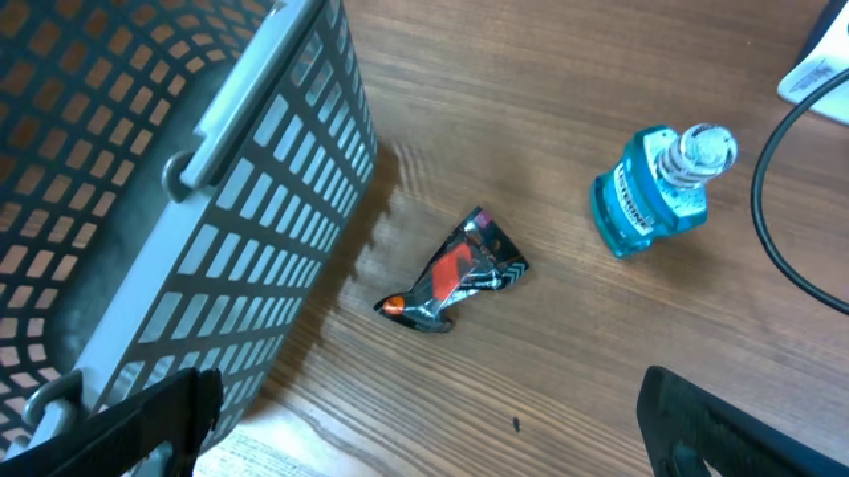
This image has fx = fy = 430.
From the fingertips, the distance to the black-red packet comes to 12 in.
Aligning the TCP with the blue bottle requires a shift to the right.
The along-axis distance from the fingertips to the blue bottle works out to 8 in.
